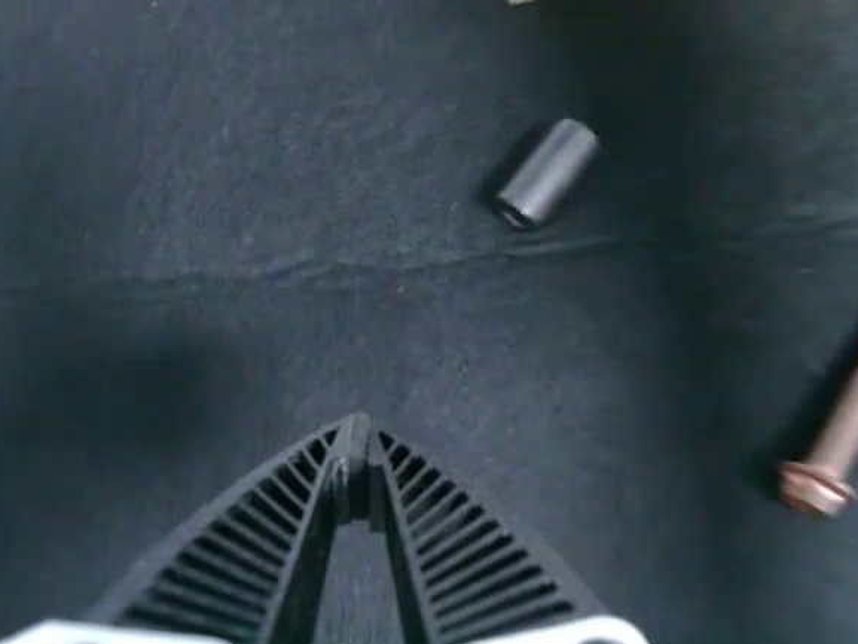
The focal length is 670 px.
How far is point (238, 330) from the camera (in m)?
0.220
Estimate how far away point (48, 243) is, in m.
0.230
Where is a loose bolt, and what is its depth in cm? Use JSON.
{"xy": [843, 433], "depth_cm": 19.9}
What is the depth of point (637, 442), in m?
0.205
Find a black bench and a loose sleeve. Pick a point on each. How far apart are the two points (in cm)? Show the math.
Black bench: pixel (124, 223), depth ≈ 22.9 cm
Loose sleeve: pixel (549, 176), depth ≈ 21.4 cm
Gap across the image ≈ 14.1 cm
Depth gap = 22.9 - 21.4 = 1.5 cm
Distance = √(gap across the image² + depth gap²) = √(14.1² + 1.5²) = 14.2 cm
